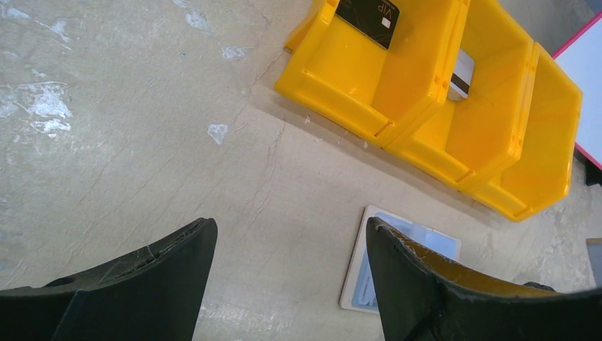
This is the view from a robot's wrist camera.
The estimated depth of the orange tray at (334, 96) from the camera is 249 millimetres.
Ranking the point at (175, 133) and the point at (321, 131) by depth, the farther comes out as the point at (321, 131).
The point at (405, 89) lies at roughly 278 millimetres from the camera.
